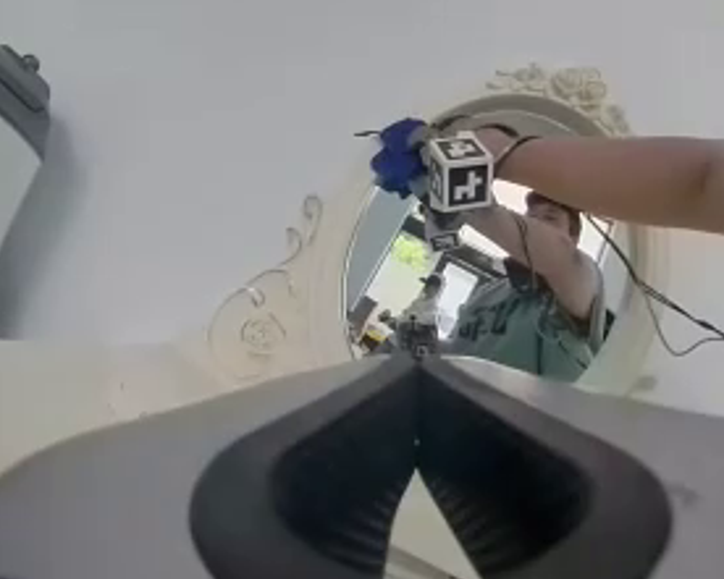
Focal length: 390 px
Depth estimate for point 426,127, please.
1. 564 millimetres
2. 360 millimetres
1.
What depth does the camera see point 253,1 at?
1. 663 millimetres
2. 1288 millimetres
1.
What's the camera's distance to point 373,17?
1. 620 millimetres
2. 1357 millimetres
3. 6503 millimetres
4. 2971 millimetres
1.
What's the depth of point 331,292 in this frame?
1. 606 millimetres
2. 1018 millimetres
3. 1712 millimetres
1.
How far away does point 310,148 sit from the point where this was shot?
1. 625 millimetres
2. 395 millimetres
1.
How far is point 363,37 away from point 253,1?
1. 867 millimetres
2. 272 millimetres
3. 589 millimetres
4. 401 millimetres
2.
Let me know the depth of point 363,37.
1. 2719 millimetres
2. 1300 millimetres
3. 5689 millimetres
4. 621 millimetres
4.
